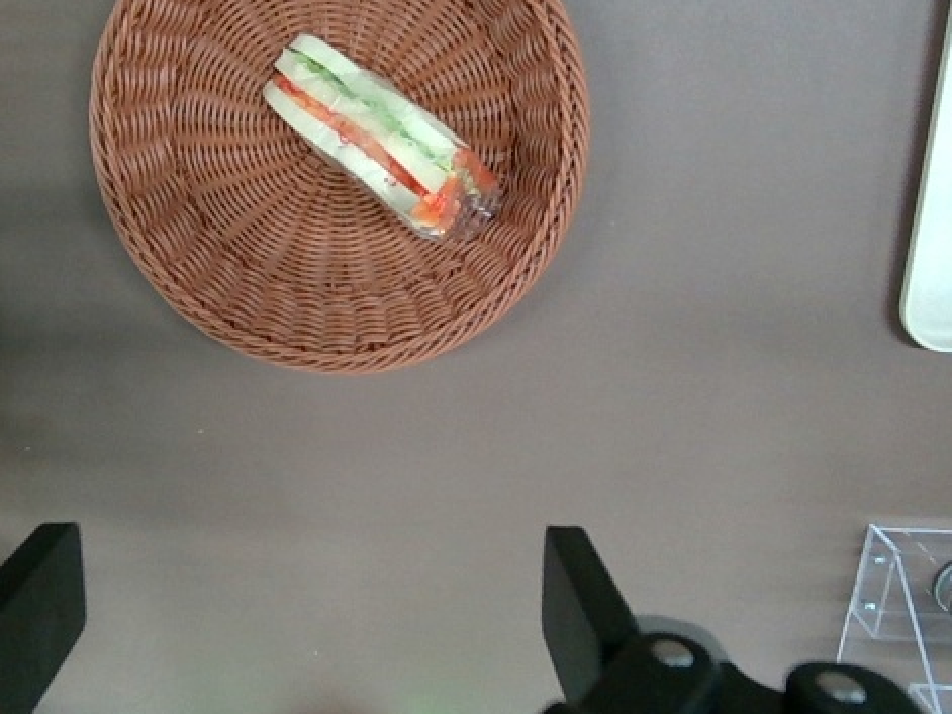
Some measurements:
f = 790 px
Input: Is the basket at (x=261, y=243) rightward of where the gripper currently is?
Output: nope
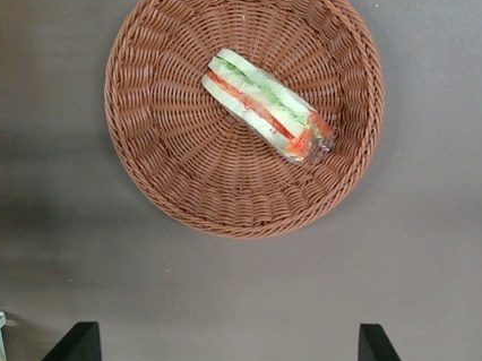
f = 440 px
Input: Is the basket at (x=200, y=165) rightward of where the gripper currently is?
Output: nope
